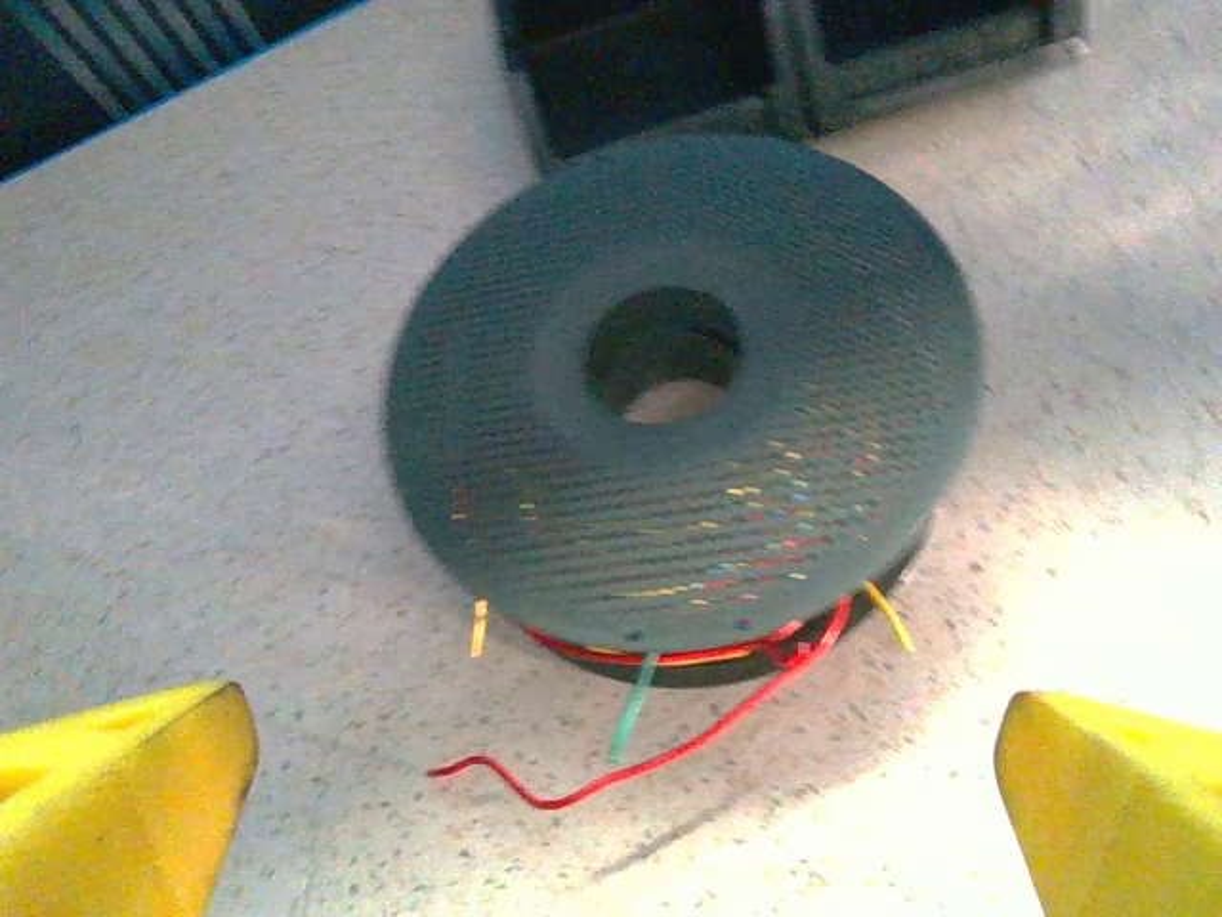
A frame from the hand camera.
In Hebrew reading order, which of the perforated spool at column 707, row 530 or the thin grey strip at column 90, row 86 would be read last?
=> The thin grey strip.
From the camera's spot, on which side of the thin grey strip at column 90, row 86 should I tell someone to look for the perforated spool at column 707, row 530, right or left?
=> Right.
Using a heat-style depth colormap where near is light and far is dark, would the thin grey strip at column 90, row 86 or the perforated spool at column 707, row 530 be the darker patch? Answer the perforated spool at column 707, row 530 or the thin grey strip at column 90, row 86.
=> The thin grey strip.
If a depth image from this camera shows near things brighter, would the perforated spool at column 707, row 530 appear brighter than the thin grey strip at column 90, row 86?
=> Yes.
